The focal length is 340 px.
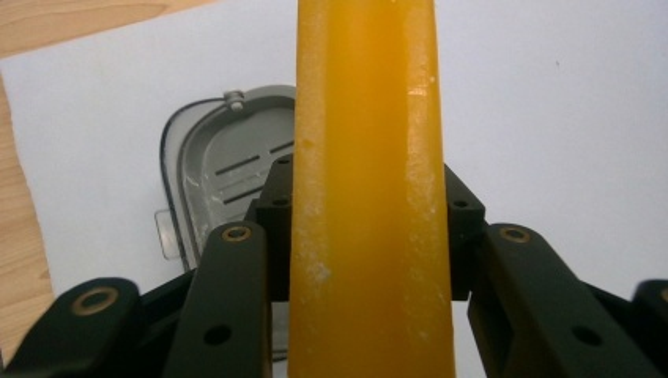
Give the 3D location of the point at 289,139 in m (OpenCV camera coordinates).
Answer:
(-0.023, -0.026, 0.178)

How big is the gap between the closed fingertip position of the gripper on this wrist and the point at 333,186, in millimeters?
34

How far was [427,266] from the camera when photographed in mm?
71

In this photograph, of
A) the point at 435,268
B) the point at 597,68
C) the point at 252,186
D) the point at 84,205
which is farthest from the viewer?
the point at 597,68

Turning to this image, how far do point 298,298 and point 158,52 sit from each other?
0.22 m

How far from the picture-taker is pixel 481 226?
0.08m

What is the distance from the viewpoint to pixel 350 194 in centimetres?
7.4

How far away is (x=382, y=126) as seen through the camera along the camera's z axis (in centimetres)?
7.6

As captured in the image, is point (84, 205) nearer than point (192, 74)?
Yes

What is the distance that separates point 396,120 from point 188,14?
0.22 meters

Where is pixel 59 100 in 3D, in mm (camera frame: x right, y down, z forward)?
(-171, -56, 211)

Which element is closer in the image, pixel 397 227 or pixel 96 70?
pixel 397 227

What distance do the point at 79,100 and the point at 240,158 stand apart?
0.12m

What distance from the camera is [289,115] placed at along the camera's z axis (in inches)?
7.06

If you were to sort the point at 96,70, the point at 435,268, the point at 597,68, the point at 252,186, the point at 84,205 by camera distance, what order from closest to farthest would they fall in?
the point at 435,268 → the point at 252,186 → the point at 84,205 → the point at 96,70 → the point at 597,68

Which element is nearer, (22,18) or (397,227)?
(397,227)

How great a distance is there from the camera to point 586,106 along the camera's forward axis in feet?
0.80

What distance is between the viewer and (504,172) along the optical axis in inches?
8.90

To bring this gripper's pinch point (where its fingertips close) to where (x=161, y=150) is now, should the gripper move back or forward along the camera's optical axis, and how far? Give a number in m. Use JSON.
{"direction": "forward", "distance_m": 0.034}

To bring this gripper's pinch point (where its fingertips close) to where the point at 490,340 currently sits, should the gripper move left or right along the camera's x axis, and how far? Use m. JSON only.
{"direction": "right", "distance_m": 0.028}

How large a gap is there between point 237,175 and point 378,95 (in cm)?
12.0

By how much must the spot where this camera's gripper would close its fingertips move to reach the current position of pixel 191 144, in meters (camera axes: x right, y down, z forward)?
(-0.078, -0.018, 0.067)

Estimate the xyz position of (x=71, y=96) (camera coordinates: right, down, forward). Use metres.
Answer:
(-0.164, -0.058, 0.212)

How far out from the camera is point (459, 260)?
8.4cm

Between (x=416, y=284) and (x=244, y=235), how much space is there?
0.04m

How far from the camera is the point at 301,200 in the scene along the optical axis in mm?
74

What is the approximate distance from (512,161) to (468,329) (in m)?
0.11
